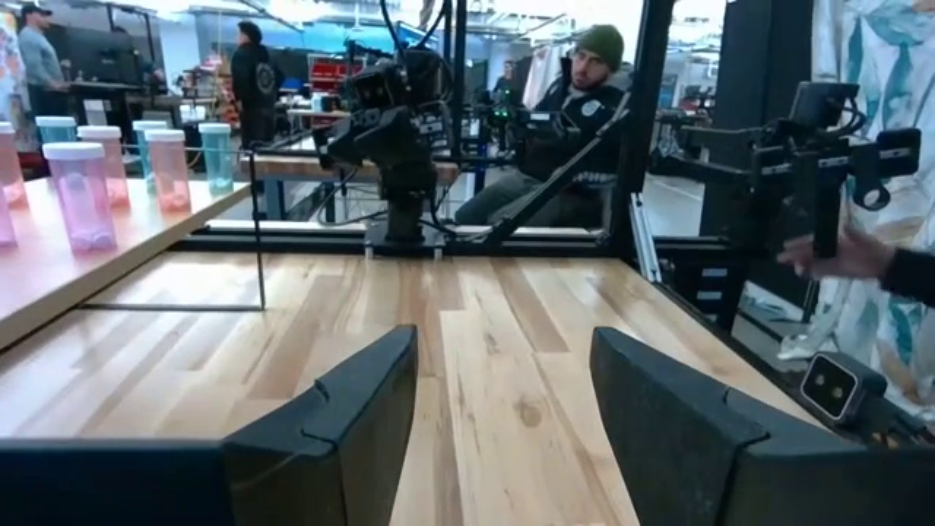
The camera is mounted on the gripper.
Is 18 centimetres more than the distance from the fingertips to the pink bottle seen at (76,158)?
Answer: no
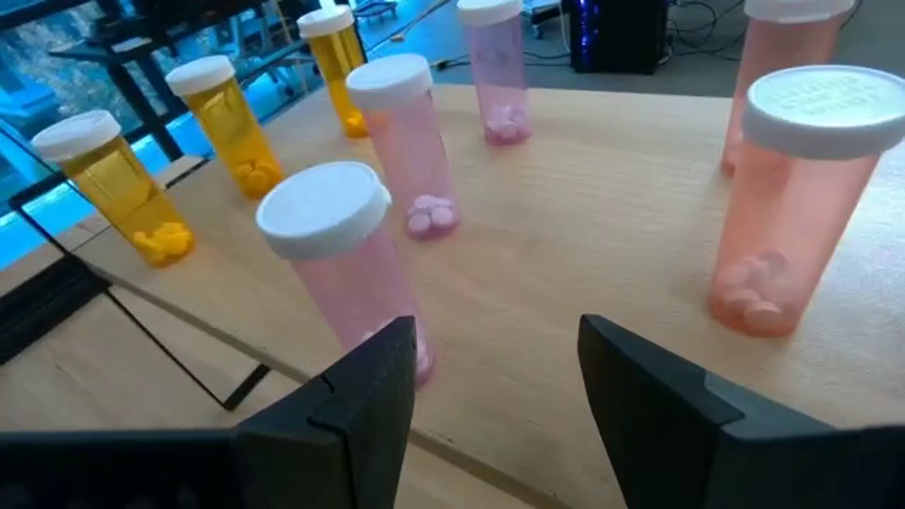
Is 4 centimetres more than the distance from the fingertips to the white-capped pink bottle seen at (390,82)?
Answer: no
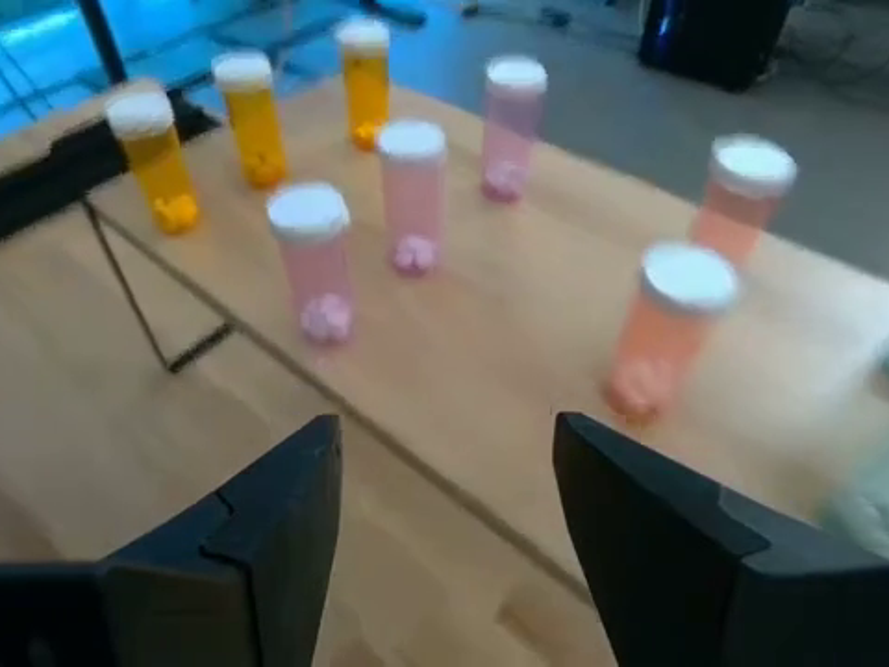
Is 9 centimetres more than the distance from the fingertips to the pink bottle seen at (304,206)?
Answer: no
